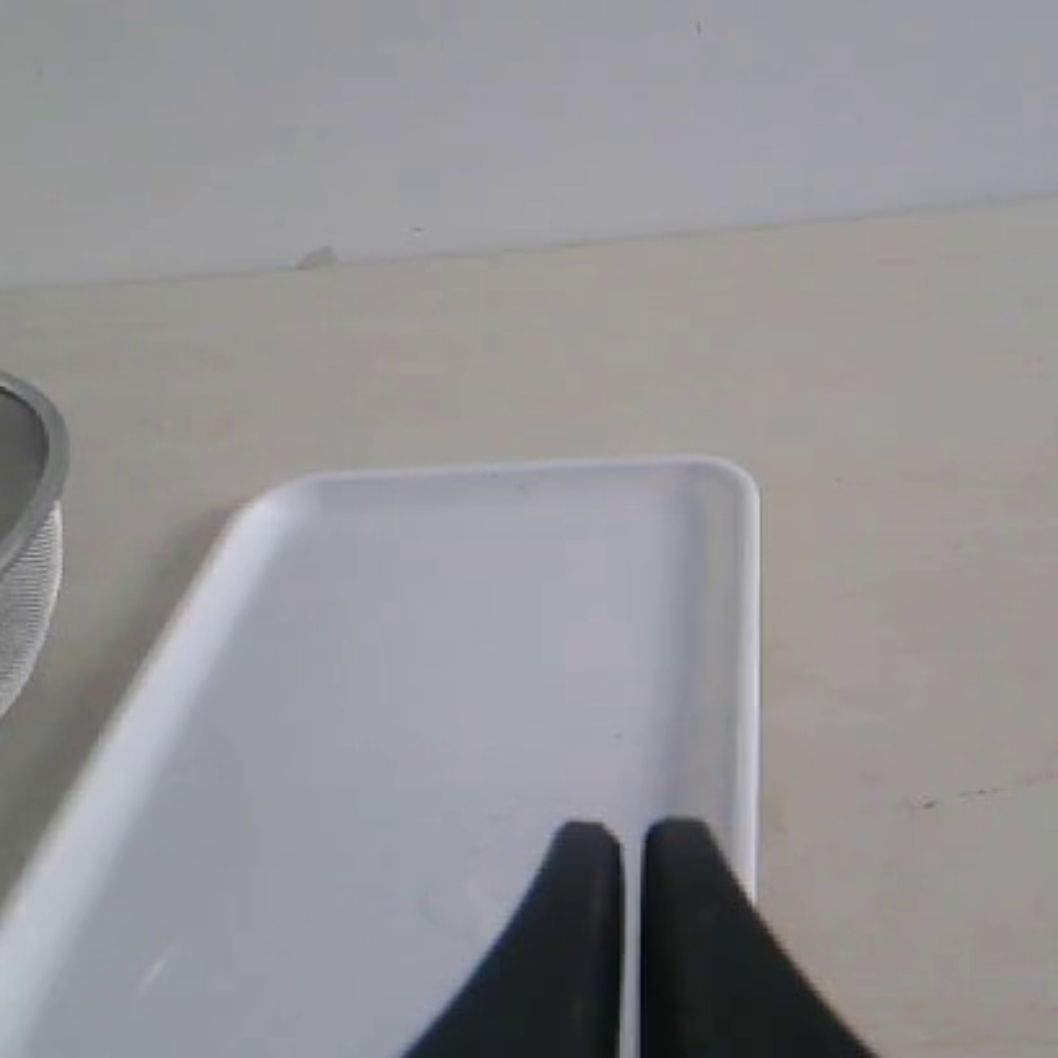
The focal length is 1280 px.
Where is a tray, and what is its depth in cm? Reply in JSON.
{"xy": [408, 672], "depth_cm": 39.5}
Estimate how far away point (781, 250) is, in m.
0.594
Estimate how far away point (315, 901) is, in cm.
32.7
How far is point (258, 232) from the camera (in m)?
0.631
